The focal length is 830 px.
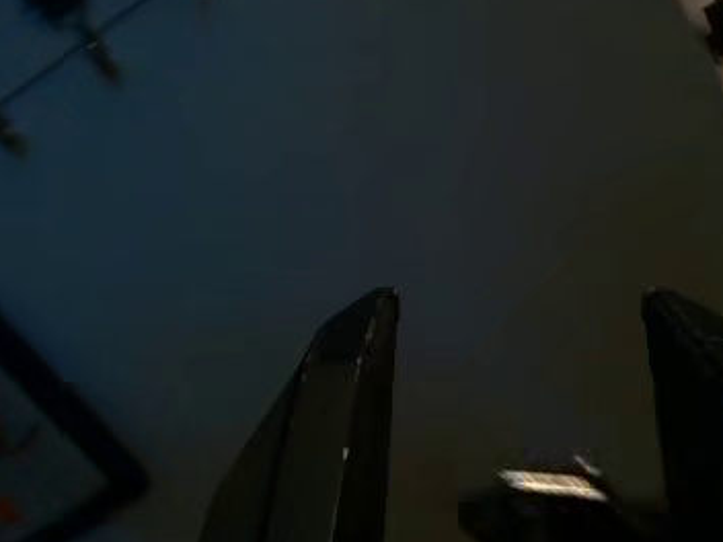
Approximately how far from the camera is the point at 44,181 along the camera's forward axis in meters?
0.316

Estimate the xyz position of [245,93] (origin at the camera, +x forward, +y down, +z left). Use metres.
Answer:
(0.325, -0.069, 0.045)

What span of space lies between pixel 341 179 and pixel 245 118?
0.151ft

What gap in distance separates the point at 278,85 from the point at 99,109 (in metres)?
0.066

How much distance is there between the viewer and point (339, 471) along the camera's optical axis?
79mm

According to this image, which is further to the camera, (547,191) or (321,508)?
(547,191)

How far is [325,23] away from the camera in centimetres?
32.5

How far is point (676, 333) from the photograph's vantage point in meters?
0.096

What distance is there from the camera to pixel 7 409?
1.076 ft

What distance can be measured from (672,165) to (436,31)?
0.443 feet

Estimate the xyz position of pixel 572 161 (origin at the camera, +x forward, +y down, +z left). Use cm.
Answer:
(36.6, -5.0, -9.5)

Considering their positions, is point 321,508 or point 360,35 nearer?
point 321,508

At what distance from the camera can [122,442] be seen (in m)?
0.344

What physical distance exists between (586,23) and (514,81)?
0.140 feet

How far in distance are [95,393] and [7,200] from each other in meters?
0.081

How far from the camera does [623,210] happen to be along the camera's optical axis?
1.245 feet

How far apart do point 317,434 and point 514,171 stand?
293 millimetres

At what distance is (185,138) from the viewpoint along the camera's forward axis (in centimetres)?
32.4

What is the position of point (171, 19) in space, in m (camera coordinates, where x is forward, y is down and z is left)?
(0.312, -0.094, 0.071)

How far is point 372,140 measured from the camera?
0.342m
